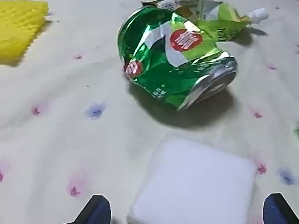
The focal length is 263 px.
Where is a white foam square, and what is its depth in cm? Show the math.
Location: (192, 202)
Endpoints: (146, 175), (248, 217)
Size in pixels = √((248 − 146)² + (217 − 175)²) = 110 px
Real size ≈ 5.6 cm
Distance = focal length × real size ÷ size in pixels = 263 × 5.6 ÷ 110 = 13.4 cm
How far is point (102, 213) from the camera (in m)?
0.104
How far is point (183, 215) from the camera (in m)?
0.119
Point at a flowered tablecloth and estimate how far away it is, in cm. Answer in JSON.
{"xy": [26, 148], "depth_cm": 14.7}
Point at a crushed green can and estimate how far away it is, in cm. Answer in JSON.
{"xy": [180, 63], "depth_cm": 17.7}
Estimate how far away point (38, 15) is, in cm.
22.2
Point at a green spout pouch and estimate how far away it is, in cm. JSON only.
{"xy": [223, 16], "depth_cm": 25.3}
